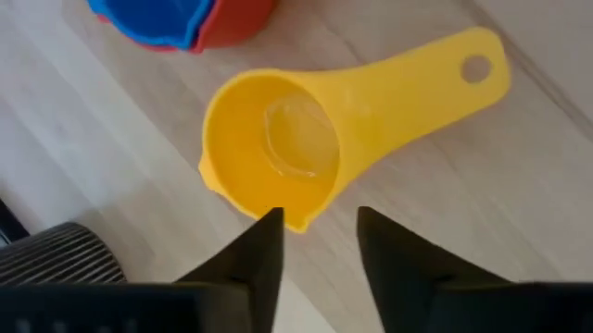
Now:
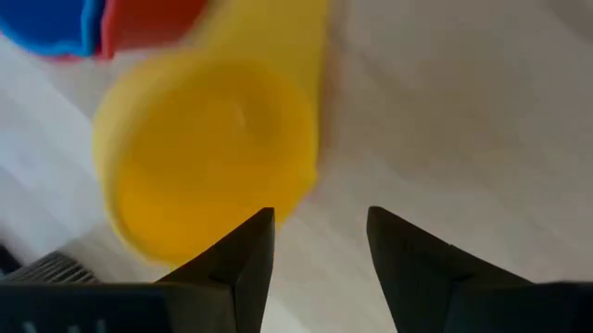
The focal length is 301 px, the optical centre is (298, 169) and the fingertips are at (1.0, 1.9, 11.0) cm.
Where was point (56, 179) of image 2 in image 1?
[88, 152]
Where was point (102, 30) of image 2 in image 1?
[200, 33]
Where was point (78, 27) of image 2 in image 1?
[183, 28]
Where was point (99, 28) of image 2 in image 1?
[199, 31]
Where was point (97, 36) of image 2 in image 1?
[195, 36]
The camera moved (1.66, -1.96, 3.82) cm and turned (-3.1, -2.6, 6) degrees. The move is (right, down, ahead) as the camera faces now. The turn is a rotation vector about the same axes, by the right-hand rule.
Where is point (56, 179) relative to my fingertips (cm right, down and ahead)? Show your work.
Same point in image 1: (88, 152)
Lens distortion: small
Without the rotation = (88, 152) rotated by (3.1, 2.6, -6) degrees = (106, 157)
Shift in x = 106 - 56 = 50 px
Pixels from centre = 106 - 298 = -192 px
Depth = (focal length * move right - pixels from centre * move ahead) / shift = (301 * 1.66 - (-192) * 3.82) / 50 = (499.66 - (-733.44)) / 50 = 1233.1 / 50 = 24.7 cm
Right of the camera ~ -20.2 cm
Down from the camera ~ 0.9 cm
Offset = (right, down, depth) - fingertips = (-20.2, 0.9, 24.7) - (1.0, 1.9, 11.0) = (-21.2, -1.0, 13.7) cm
If I closed now, would that point be between the fingertips? no
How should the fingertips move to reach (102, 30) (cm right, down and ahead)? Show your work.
Same point in image 1: (200, 33)
Lens distortion: small
Without the rotation = (200, 33) rotated by (3.1, 2.6, -6) degrees = (198, 26)
Shift in x = 198 - 102 = 96 px
Pixels from centre = 198 - 298 = -100 px
Depth = (focal length * move right - pixels from centre * move ahead) / shift = (301 * 1.66 - (-100) * 3.82) / 96 = (499.66 - (-382)) / 96 = 881.66 / 96 = 9.2 cm
Right of the camera = (x - centre x) * depth / focal length = (102 - 298) * 9.2 / 301 = -6.0 cm
Down from the camera = (y - centre y) * depth / focal length = (30 - 169) * 9.2 / 301 = -4.2 cm
Offset = (right, down, depth) - fingertips = (-6.0, -4.2, 9.2) - (1.0, 1.9, 11.0) = (-7.0, -6.1, -1.8) cm
If I closed now, would that point be between the fingertips? no
